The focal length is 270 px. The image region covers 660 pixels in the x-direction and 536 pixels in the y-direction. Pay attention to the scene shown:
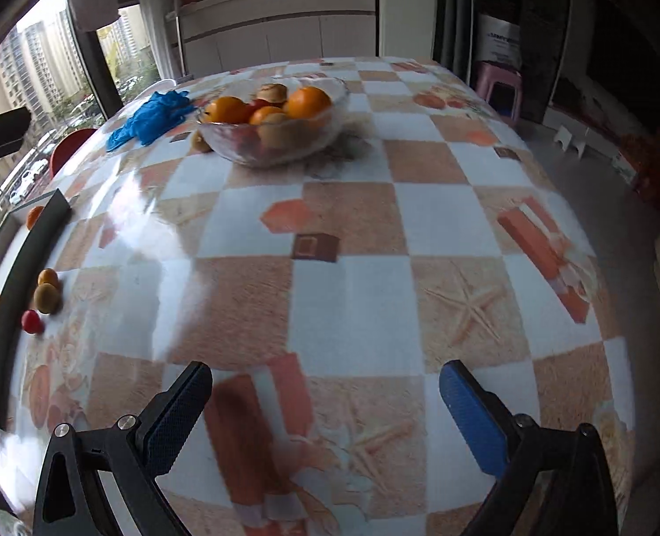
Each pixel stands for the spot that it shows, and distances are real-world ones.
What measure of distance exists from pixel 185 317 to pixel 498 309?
0.552 feet

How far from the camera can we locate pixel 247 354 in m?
0.118

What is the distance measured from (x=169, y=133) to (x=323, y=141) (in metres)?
0.232

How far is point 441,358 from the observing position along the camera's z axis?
0.371 ft

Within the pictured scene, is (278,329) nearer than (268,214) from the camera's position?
Yes

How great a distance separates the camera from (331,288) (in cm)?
13.7

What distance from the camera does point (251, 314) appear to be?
13.0 cm

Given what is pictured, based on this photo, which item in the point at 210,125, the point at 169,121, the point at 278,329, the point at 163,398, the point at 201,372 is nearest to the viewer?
the point at 163,398

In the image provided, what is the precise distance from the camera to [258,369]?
114 mm

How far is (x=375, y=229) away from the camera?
15.8cm

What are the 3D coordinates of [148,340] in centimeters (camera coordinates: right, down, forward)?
(-10.1, 3.9, 12.2)

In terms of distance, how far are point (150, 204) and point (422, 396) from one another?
0.238 m

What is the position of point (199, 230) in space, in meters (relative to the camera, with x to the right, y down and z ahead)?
(-0.087, -0.027, 0.166)

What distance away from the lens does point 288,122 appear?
0.156 metres

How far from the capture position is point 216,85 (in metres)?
0.375

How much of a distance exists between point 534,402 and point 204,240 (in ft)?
0.691

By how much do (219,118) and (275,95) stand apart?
0.063 m

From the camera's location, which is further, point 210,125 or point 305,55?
point 305,55

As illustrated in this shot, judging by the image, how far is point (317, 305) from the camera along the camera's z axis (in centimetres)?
13.2

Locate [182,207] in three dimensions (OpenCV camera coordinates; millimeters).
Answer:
(-112, -48, 182)

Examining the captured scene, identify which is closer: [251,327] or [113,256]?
[251,327]

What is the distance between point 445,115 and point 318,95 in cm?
16.8

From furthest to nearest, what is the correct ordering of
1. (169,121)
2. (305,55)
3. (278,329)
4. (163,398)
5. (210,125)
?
(305,55), (169,121), (210,125), (278,329), (163,398)
